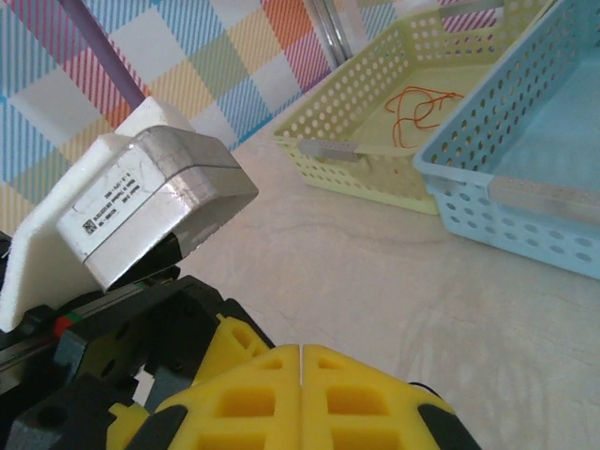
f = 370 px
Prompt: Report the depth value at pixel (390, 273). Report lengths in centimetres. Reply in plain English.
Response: Somewhere near 31.9 cm.

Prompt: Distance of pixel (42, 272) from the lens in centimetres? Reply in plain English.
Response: The camera is 10.4 cm from pixel (42, 272).

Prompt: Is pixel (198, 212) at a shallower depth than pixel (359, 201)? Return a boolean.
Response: true

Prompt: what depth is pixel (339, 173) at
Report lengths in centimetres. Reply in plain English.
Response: Looks like 39.2 cm.

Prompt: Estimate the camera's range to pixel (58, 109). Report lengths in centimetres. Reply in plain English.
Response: Its depth is about 55.8 cm.

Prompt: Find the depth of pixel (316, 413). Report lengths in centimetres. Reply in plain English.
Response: Somewhere near 6.0 cm.

